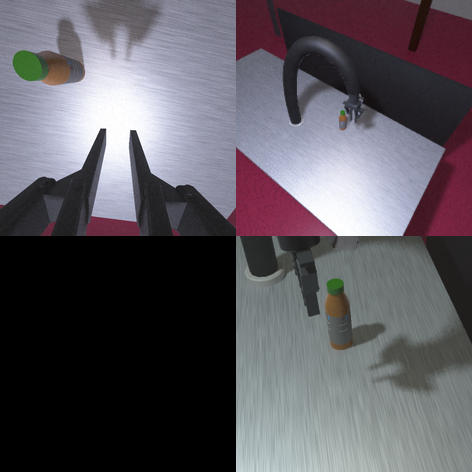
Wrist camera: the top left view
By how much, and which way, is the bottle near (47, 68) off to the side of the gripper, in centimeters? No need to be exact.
Left: 8 centimeters.
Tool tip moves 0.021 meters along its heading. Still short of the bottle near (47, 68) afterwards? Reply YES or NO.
YES.
